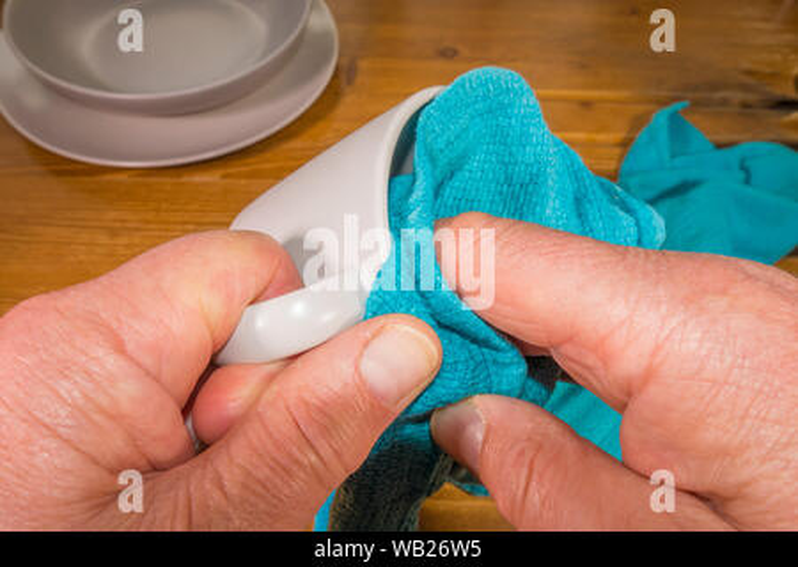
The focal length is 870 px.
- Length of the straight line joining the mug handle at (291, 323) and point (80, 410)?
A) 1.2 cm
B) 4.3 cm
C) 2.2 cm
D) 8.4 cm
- D) 8.4 cm
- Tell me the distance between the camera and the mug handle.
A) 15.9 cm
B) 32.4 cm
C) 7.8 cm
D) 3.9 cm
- B) 32.4 cm
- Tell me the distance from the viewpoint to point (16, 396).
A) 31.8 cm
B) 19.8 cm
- A) 31.8 cm
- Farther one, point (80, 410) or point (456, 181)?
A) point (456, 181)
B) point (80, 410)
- A) point (456, 181)
